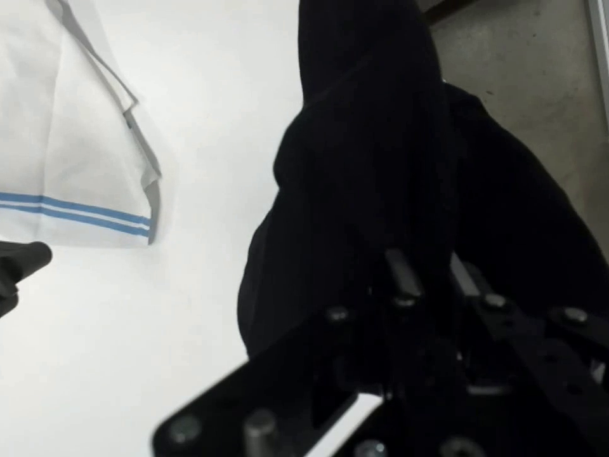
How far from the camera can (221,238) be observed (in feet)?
2.025

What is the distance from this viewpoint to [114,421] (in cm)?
66.6

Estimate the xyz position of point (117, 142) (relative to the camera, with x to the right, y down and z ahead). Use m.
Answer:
(-0.216, -0.099, 0.554)

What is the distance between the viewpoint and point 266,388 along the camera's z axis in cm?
9.5

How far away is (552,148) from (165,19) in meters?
1.237

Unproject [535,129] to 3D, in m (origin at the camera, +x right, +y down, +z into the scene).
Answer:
(0.701, -0.302, 1.370)

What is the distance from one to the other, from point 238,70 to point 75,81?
0.179 metres

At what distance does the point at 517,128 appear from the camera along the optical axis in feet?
4.492

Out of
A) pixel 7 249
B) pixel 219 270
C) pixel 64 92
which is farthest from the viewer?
pixel 219 270

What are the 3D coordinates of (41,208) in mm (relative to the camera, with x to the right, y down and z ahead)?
(-300, -23, 555)

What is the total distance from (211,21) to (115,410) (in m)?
0.530

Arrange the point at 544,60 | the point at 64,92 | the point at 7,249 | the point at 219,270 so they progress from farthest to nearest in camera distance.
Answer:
the point at 544,60, the point at 219,270, the point at 64,92, the point at 7,249

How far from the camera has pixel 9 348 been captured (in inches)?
25.09

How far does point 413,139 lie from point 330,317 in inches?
3.33

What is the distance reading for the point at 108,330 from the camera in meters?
0.638

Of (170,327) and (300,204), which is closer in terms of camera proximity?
(300,204)

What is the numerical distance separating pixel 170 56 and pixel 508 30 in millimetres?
1121

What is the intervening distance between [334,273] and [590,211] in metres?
1.555

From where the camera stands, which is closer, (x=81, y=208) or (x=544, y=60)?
(x=81, y=208)

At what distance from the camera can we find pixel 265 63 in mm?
572

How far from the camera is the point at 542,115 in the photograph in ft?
4.472

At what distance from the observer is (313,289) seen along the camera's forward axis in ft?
0.535

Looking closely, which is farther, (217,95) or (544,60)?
(544,60)
